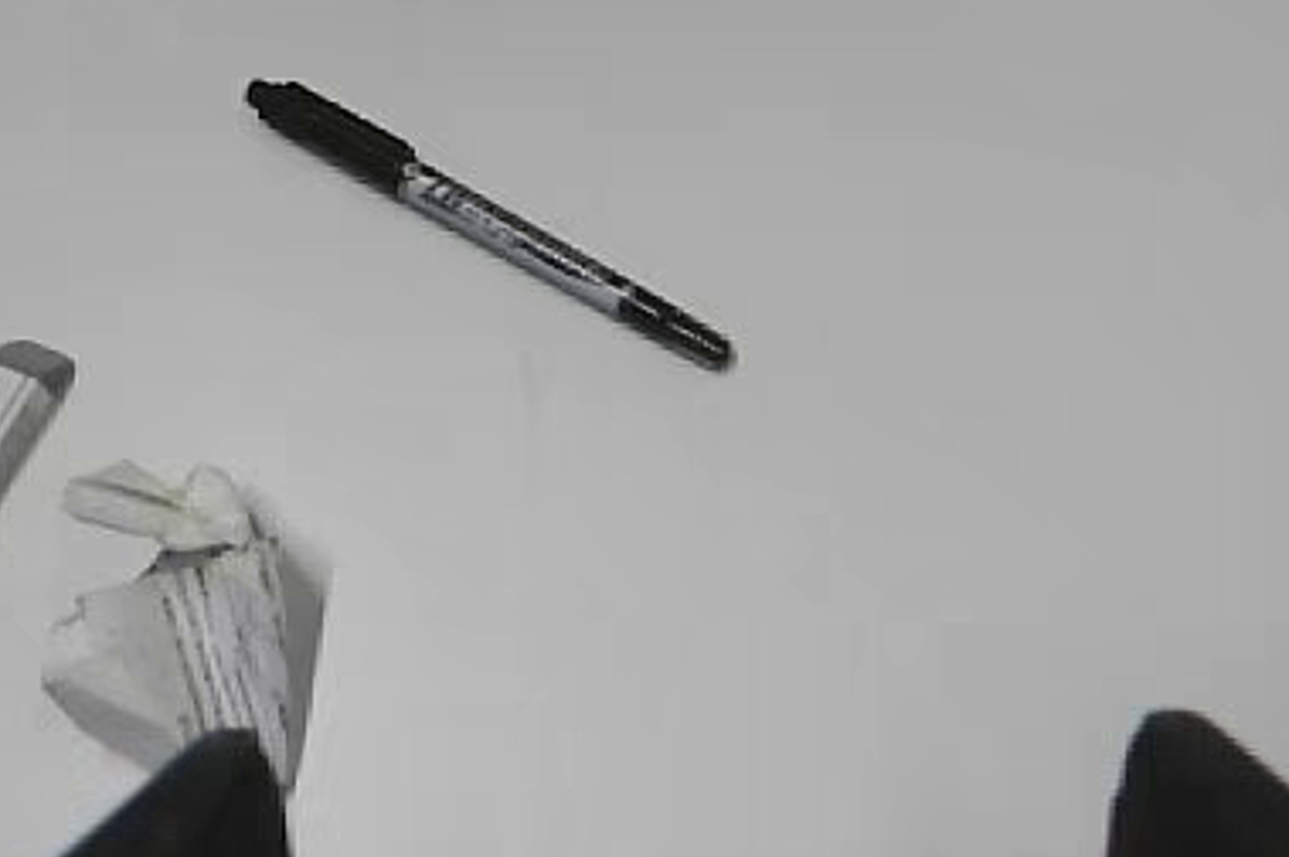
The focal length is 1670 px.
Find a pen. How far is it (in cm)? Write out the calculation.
Location: (317, 124)
Opposite edges: (253, 86), (733, 358)
Apparent size = sqrt((733 - 253)^2 + (358 - 86)^2) = 552 px
Real size ≈ 13.9 cm
Depth = focal length * real size / apparent size = 1670 * 13.9 / 552 = 42.1 cm
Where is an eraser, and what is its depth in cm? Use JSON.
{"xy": [15, 389], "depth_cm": 37.4}
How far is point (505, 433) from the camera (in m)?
0.383
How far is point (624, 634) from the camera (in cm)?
36.3
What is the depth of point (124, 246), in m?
0.403
